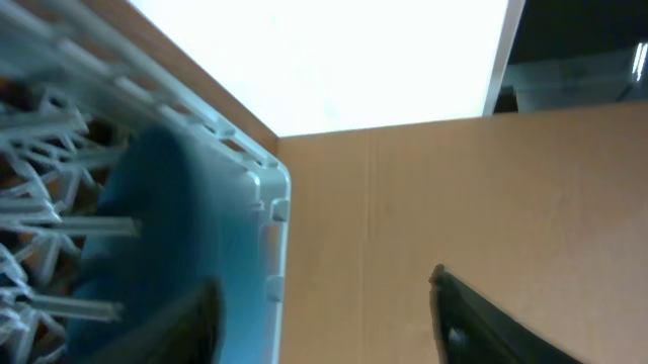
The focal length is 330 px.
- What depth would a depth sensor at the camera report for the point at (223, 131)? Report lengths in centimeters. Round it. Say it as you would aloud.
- Thirty-two centimetres
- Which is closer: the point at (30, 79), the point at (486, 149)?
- The point at (30, 79)
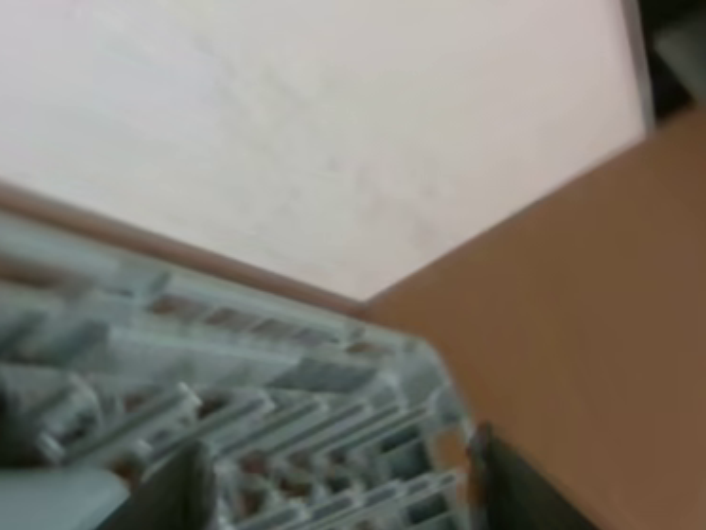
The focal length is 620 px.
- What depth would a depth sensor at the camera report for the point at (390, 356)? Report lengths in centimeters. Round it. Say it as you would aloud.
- Fifty centimetres
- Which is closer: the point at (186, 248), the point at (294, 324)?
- The point at (294, 324)
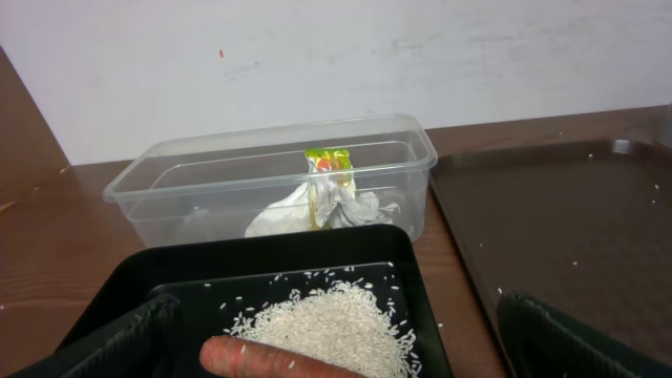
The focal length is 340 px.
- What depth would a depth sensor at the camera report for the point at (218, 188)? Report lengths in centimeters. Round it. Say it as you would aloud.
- Thirty-one centimetres
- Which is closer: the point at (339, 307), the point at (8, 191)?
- The point at (339, 307)
